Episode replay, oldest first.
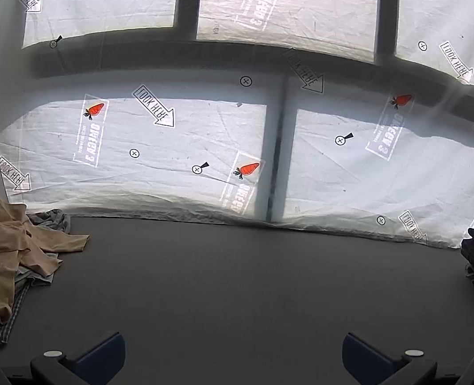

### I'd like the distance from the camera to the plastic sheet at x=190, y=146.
about 91.2 cm

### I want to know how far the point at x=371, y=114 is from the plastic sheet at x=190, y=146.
about 51.0 cm

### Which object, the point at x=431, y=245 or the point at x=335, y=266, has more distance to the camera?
the point at x=431, y=245

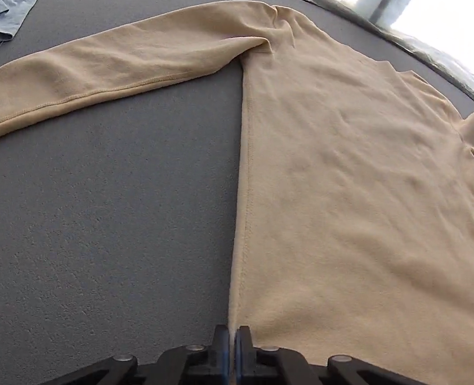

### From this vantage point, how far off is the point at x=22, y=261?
about 16.7 cm

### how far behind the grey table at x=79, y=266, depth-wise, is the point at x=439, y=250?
about 8.0 cm

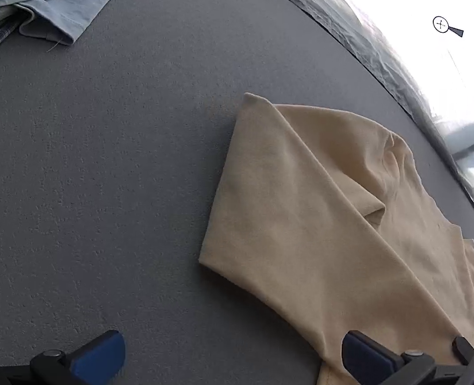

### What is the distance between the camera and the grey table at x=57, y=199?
about 15.5 cm

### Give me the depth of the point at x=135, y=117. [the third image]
about 20.4 cm

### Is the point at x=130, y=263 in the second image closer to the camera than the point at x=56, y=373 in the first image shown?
no

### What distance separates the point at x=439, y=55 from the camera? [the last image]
about 43.7 cm

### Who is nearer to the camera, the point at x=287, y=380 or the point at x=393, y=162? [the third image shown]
the point at x=287, y=380

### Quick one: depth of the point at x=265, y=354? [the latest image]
about 17.7 cm

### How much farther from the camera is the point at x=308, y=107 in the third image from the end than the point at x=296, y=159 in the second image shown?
59.1 cm

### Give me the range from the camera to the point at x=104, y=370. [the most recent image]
about 10.4 cm

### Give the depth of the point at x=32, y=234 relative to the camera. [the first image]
about 71.5 cm

